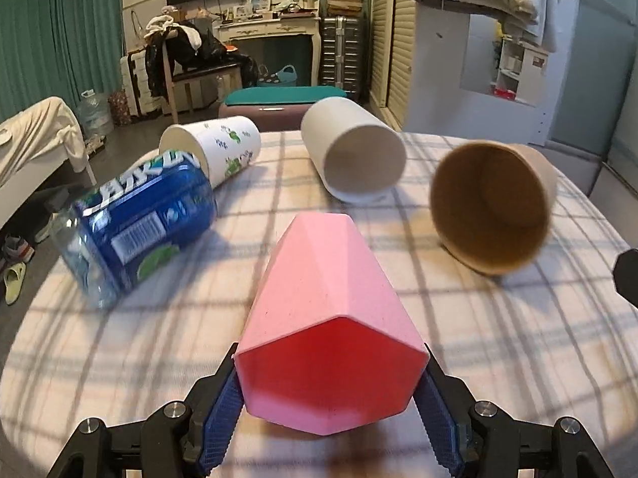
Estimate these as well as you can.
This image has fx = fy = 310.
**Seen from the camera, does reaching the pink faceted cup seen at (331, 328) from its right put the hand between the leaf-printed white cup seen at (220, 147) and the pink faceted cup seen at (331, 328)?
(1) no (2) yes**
(1)

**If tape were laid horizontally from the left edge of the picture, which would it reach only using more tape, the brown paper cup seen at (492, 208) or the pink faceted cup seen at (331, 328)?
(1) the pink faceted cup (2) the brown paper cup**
(2)

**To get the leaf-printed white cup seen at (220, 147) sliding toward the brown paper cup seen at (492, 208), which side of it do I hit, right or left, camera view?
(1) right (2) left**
(2)

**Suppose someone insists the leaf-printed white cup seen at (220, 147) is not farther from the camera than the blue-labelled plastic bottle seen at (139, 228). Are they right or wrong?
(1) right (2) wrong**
(2)

